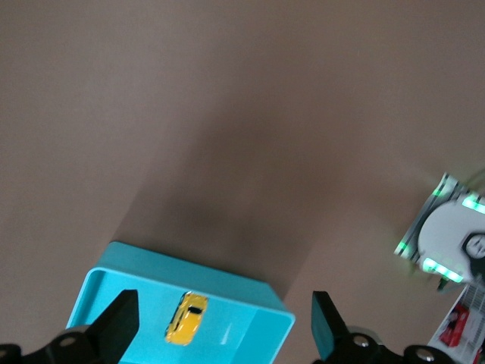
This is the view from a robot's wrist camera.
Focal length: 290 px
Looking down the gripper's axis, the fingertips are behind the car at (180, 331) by 32.0 cm.
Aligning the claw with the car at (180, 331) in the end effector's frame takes 10.1 cm left and 21.9 cm down.
